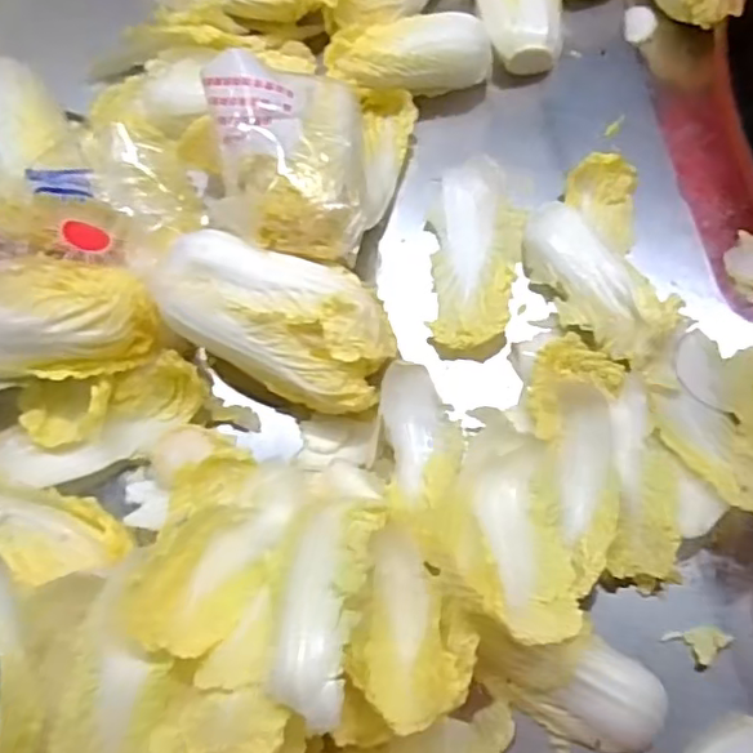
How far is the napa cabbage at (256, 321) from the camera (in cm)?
44.1
